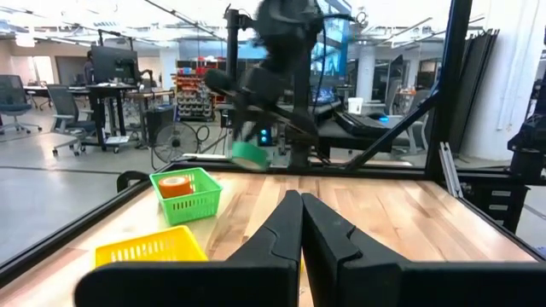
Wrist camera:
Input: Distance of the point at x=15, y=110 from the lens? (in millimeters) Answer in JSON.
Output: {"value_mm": 3465}
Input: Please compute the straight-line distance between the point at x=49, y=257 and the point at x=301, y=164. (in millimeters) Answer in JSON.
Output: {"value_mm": 539}
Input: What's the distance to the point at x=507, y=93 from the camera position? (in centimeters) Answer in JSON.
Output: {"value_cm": 302.9}
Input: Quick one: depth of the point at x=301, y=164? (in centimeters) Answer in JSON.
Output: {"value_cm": 73.9}
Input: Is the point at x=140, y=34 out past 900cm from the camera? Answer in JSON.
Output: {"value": false}
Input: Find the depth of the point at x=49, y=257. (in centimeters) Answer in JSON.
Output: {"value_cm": 38.1}
